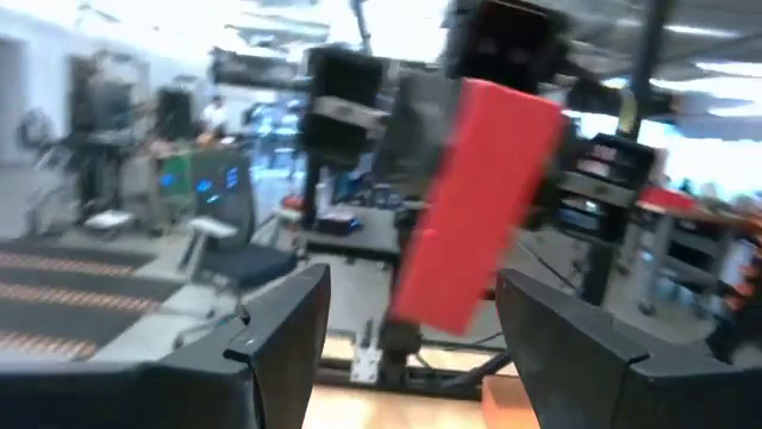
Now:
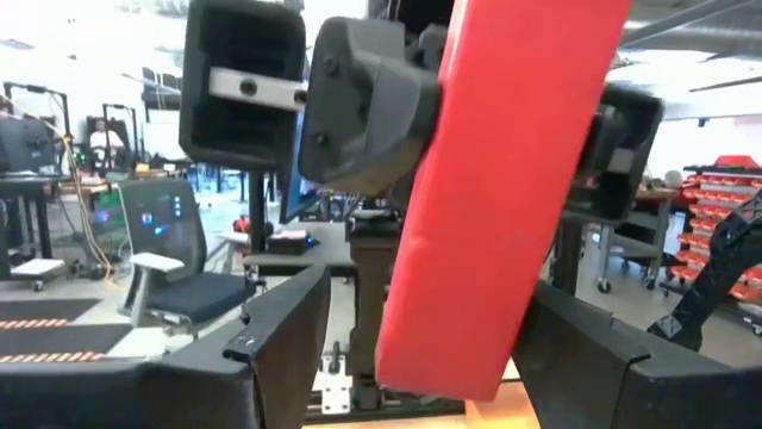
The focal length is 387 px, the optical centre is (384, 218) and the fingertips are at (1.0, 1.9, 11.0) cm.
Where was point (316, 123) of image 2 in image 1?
[388, 140]
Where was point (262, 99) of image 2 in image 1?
[351, 118]
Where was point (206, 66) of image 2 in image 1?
[315, 93]
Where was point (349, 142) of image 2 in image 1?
[405, 159]
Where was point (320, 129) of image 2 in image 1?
[389, 147]
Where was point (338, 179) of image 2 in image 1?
[396, 182]
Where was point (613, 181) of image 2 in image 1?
[616, 212]
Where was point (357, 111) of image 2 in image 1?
[413, 139]
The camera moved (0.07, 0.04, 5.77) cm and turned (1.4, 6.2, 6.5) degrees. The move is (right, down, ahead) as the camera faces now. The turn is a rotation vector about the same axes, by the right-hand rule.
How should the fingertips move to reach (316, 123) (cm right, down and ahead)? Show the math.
Same point in image 1: (388, 140)
Lens distortion: small
With the camera's turn undone = (388, 140) rotated by (-1.4, -6.2, -6.5) degrees = (338, 152)
Disparity in y = 152 − 123 = 29 px
Pixels from centre = 152 − 218 = -66 px
Depth = (focal length × move down − pixels from centre × move ahead) / disparity = (387 × 0.04 − (-66) × 5.77) / 29 = (15.48 − (-380.82)) / 29 = 396.3 / 29 = 13.7 cm
Right of the camera = (x − centre x) × depth / focal length = (316 − 384) × 13.7 / 387 = -2.4 cm
Down from the camera = (y − centre y) × depth / focal length = (123 − 218) × 13.7 / 387 = -3.4 cm
Offset = (right, down, depth) − fingertips = (-2.4, -3.4, 13.7) − (1.0, 1.9, 11.0) = (-3.4, -5.3, 2.7) cm
If I closed now, would that point be between the fingertips? no
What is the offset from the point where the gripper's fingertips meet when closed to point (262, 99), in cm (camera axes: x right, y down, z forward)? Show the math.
Same point in image 1: (351, 118)
Lens distortion: small
With the camera's turn undone = (351, 118) rotated by (-1.4, -6.2, -6.5) degrees = (298, 133)
Disparity in x = 298 − 262 = 36 px
Pixels from centre = 298 − 384 = -86 px
Depth = (focal length × move right − pixels from centre × move ahead) / disparity = (387 × 0.07 − (-86) × 5.77) / 36 = (27.09 − (-496.22)) / 36 = 523.31 / 36 = 14.5 cm
Right of the camera = (x − centre x) × depth / focal length = (262 − 384) × 14.5 / 387 = -4.6 cm
Down from the camera = (y − centre y) × depth / focal length = (99 − 218) × 14.5 / 387 = -4.5 cm
Offset = (right, down, depth) − fingertips = (-4.6, -4.5, 14.5) − (1.0, 1.9, 11.0) = (-5.6, -6.4, 3.5) cm
If I closed now, would that point be between the fingertips? no
